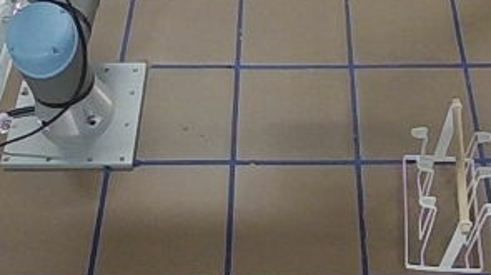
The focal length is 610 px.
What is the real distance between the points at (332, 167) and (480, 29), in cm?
48.7
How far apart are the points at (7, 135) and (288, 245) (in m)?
0.598
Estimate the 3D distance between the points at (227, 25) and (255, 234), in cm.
51.4
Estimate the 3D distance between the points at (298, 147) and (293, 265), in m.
0.247
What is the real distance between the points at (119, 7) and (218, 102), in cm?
36.2
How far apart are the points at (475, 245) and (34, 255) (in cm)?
77.9
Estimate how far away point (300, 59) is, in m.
1.306
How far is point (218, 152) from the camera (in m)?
1.190
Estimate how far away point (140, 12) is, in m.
1.375
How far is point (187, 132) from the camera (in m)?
1.217
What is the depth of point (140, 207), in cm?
113.2
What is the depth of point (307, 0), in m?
1.394
